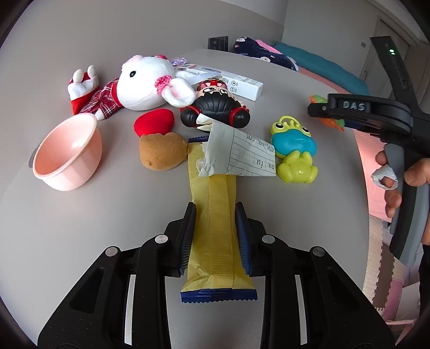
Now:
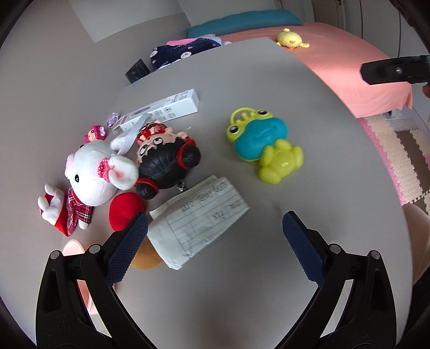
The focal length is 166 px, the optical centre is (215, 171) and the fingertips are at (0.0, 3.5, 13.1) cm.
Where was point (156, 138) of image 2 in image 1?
[223, 89]
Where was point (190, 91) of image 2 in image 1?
[260, 83]
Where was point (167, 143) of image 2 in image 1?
[231, 97]
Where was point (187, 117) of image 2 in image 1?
[244, 99]
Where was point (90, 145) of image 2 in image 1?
[163, 60]
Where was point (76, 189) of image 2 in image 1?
[122, 81]
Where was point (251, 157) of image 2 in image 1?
[280, 152]
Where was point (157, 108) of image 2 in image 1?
[226, 76]
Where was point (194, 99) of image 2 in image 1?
[259, 91]
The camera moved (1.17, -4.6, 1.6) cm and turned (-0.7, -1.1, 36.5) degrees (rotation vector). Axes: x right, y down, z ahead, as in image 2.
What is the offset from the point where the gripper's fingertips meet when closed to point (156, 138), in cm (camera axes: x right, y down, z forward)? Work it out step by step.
Same point in image 1: (223, 89)
Lens distortion: too large to triangulate
Depth: about 14.1 cm
Right of the camera: about -5.3 cm
Down from the camera: about -3.0 cm
Offset = (right, down, depth) - fingertips = (-5.3, -3.0, 14.1) - (0.0, 3.5, 13.1) = (-5.3, -6.5, 1.0) cm
Between the fingers? no
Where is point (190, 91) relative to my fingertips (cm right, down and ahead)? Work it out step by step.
Same point in image 1: (260, 83)
Lens distortion: too large to triangulate
Depth: about 21.4 cm
Right of the camera: about -3.5 cm
Down from the camera: about -11.4 cm
Offset = (right, down, depth) - fingertips = (-3.5, -11.4, 21.4) - (0.0, 3.5, 13.1) = (-3.5, -14.9, 8.3) cm
Between the fingers? no
